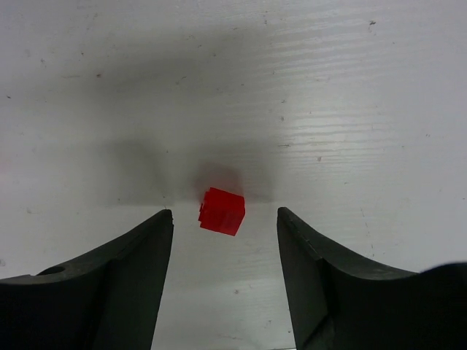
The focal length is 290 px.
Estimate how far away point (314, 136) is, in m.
0.143
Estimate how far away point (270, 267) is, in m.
0.186
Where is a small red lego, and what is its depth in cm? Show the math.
Pixel: (222, 208)
Endpoints: (201, 205), (242, 218)
Span in the image = √((242 − 201)² + (218 − 205)²) = 43 px
Physical span ≈ 2.2 cm
Depth = focal length × physical span / span in the image = 290 × 2.2 / 43 = 14.8 cm
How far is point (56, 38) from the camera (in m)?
0.118
